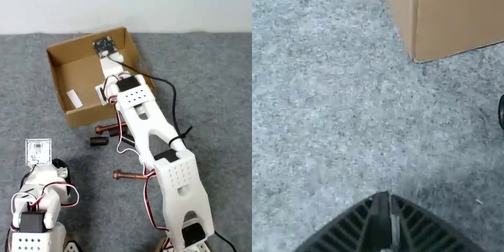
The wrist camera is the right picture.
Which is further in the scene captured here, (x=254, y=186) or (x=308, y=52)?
(x=308, y=52)

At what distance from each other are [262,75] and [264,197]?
0.067 metres

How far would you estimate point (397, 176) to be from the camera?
176 mm

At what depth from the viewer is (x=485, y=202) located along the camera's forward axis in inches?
6.63

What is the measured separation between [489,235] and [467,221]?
12 millimetres

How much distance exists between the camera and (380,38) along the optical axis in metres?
0.213

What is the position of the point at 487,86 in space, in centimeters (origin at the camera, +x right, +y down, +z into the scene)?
(5.9, -2.2, 19.6)

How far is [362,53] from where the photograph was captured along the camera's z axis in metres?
0.209

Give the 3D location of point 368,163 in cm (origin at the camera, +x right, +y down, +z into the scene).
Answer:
(-0.5, 1.9, 18.0)

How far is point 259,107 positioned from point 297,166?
0.039 metres

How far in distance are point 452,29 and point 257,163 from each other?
11.7cm

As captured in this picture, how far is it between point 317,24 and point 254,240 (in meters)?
0.123

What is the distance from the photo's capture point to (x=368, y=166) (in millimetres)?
179

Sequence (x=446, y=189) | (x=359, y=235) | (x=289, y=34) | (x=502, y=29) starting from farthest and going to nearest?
(x=289, y=34) > (x=502, y=29) > (x=446, y=189) > (x=359, y=235)

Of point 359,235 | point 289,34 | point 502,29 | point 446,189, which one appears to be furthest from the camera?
point 289,34

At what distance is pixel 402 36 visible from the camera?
8.08 inches

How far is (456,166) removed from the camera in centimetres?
17.7

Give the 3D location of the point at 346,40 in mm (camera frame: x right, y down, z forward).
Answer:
(-18, -48, 213)

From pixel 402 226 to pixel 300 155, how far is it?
88 mm

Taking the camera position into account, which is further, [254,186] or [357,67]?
[357,67]

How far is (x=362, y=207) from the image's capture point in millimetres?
122

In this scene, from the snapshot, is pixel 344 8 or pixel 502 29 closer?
pixel 502 29

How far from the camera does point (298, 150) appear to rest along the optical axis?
18.5cm
